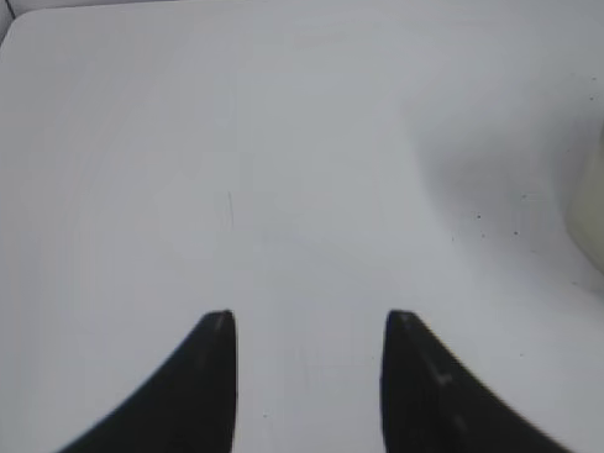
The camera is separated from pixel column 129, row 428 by 8 cm.
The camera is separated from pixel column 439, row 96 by 56 cm.
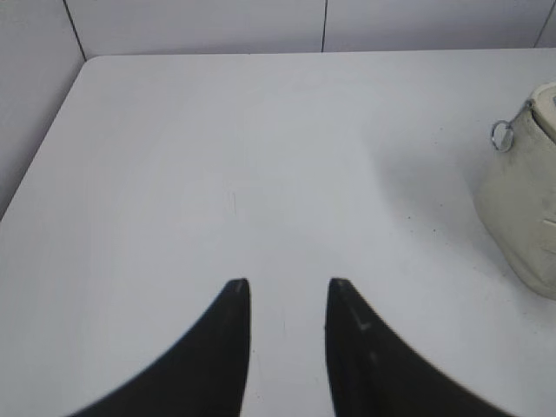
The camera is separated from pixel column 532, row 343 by 36 cm.
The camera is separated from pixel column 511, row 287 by 40 cm.
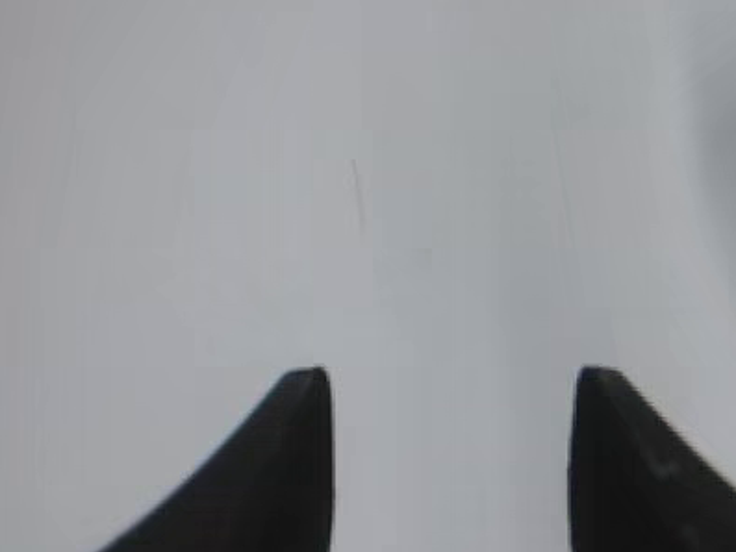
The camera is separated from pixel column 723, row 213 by 40 cm.
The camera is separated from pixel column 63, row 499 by 42 cm.
